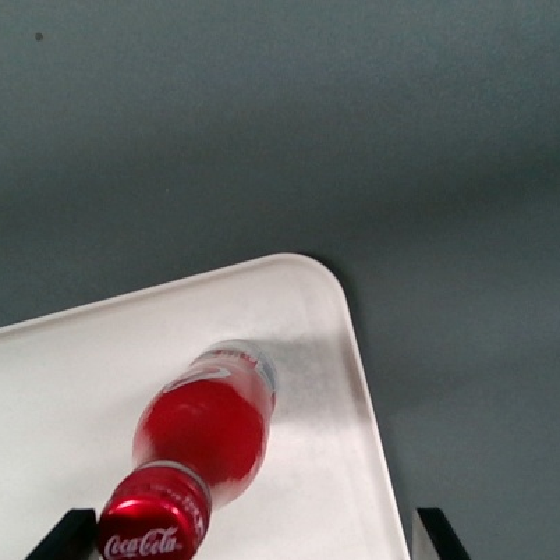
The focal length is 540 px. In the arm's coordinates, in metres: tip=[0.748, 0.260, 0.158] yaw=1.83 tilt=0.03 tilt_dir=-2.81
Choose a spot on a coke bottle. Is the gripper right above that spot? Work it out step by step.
Coke bottle: pixel (201, 435)
Going straight down, the gripper lands at: (258, 467)
Error right in the image ≈ -0.018 m
Error up in the image ≈ 0.017 m
Image right, in the arm's axes = (cos(yaw), sin(yaw)) = (cos(1.83), sin(1.83)) = (-0.256, 0.967)
Image up, in the arm's axes = (-sin(yaw), cos(yaw)) = (-0.967, -0.256)
Move = error right × image right + error up × image up = -0.018 × (-0.256, 0.967) + 0.017 × (-0.967, -0.256) = (-0.012, -0.022) m
Target = tip + move = (0.748, 0.260) + (-0.012, -0.022) = (0.736, 0.238) m
Distance to move = √((-0.012)² + (-0.022)²) = 0.025 m
Lined up (within 0.02 m)? 0.025 ≥ 0.02, so no
